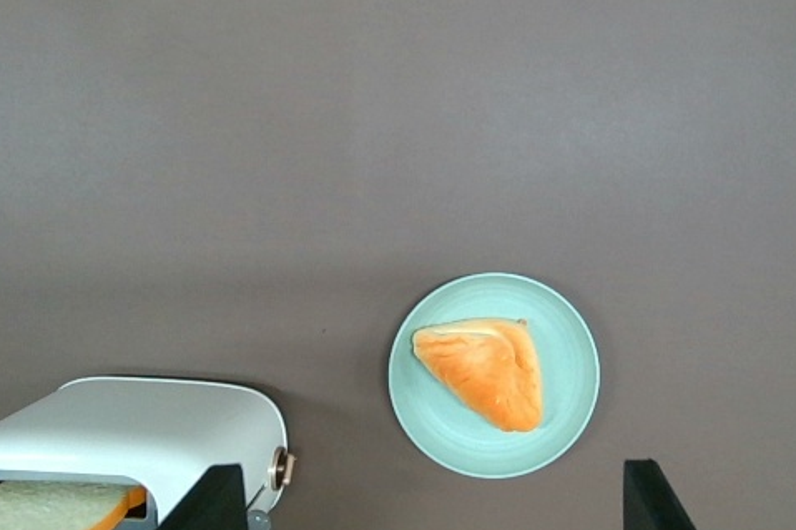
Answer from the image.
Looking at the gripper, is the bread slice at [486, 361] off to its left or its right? Easy: right.
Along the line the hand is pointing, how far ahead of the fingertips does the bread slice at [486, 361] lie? Approx. 16.6 inches.
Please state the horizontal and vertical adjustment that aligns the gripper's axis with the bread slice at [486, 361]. The gripper should go 0.5 inches to the right and 4.5 inches down.
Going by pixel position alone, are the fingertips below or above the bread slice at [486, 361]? In the photo, the fingertips are below the bread slice at [486, 361].
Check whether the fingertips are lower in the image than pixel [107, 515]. No.
